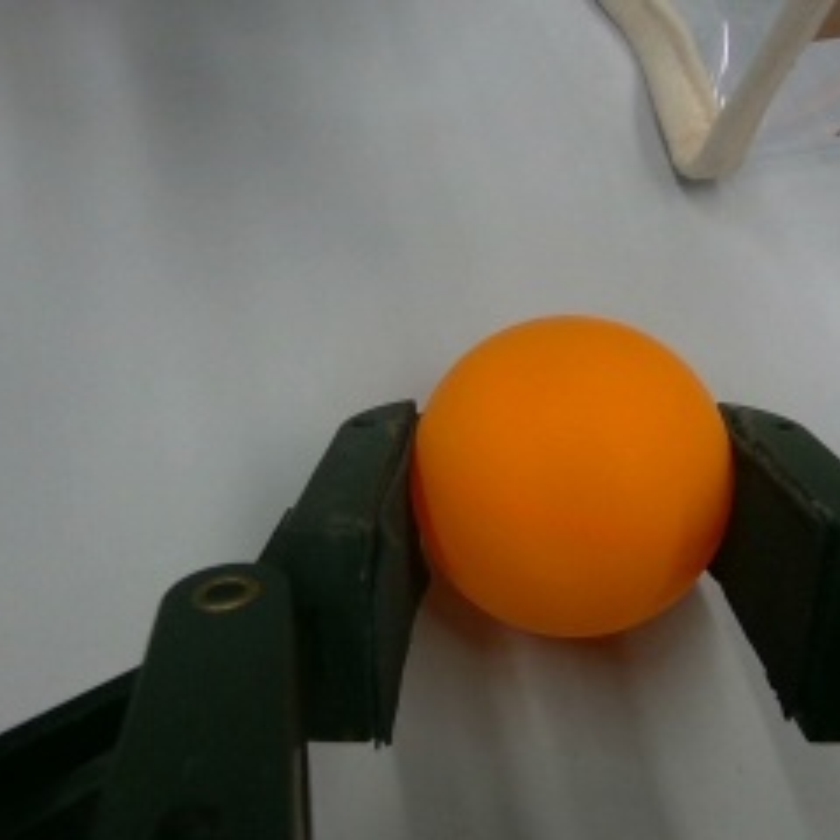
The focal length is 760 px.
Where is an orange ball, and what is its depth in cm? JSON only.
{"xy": [572, 481], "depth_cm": 7.0}
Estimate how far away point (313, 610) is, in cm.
6.5
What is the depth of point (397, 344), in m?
0.126
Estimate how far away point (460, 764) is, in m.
0.101
